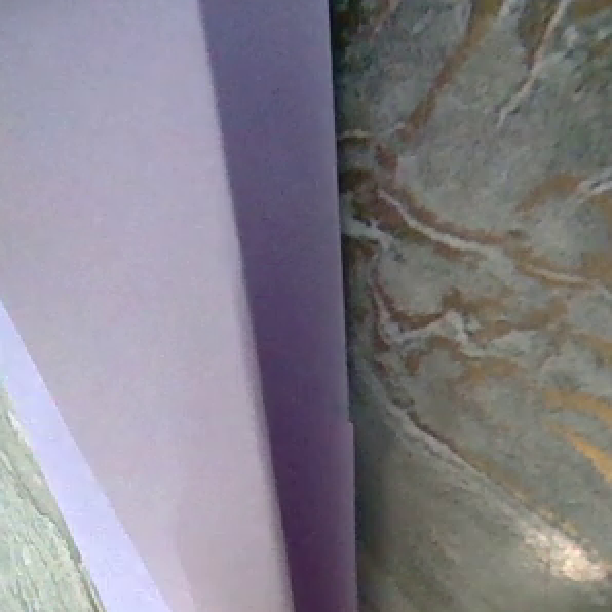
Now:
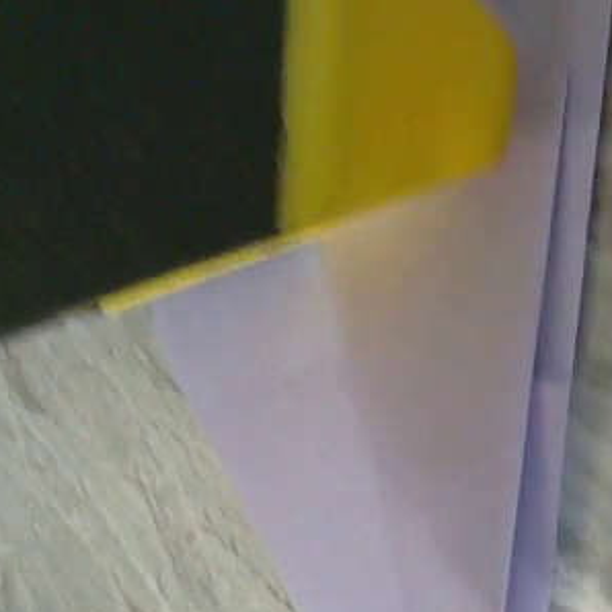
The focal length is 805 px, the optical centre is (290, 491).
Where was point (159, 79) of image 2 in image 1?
out of view
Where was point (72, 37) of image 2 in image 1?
out of view
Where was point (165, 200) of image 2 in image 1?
out of view
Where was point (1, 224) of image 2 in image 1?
out of view
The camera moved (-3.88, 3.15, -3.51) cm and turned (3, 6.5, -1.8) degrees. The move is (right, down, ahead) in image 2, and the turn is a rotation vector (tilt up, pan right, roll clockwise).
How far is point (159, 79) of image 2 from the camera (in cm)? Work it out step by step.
Same point in image 1: out of view, so can't triangulate
Depth ~ 7.4 cm
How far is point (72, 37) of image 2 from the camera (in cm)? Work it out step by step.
Same point in image 1: out of view, so can't triangulate
Depth ~ 7.1 cm
